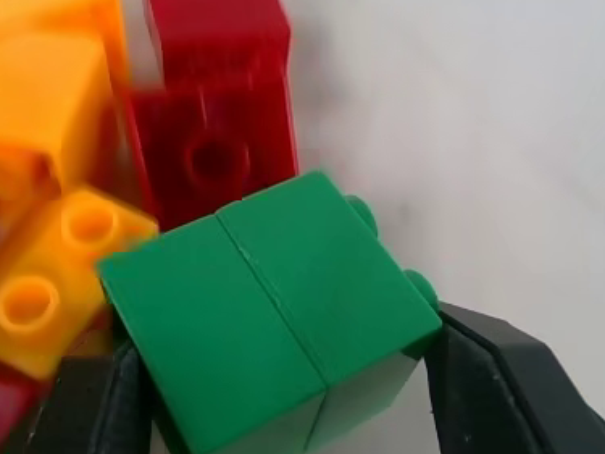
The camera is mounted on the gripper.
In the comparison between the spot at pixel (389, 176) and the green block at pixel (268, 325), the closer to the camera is the green block at pixel (268, 325).
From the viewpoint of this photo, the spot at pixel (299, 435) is 4 in away.
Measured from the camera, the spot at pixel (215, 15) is 5 in away.
